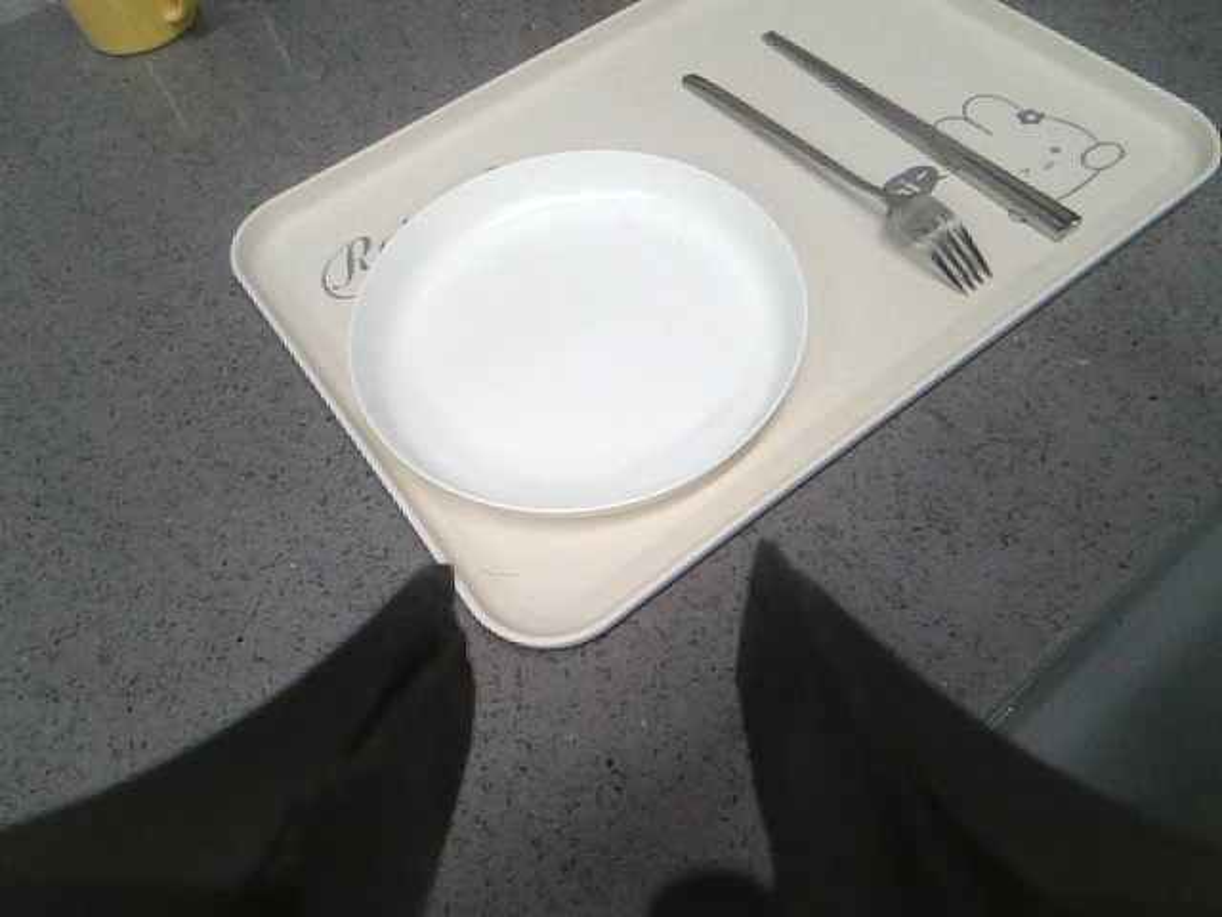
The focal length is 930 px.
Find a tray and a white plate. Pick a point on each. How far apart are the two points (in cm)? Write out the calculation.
Tray: pixel (1104, 142), depth ≈ 41.9 cm
White plate: pixel (579, 329), depth ≈ 38.8 cm
Difference in the image plane ≈ 24.8 cm
Depth difference = 41.9 - 38.8 = 3.1 cm
Straight-line distance = √(difference in the image plane² + depth difference²) = √(24.8² + 3.1²) = 25.0 cm
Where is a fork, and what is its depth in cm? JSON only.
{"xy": [923, 224], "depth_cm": 38.4}
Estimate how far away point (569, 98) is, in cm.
47.6
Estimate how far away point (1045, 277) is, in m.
0.381
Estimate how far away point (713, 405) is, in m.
0.360
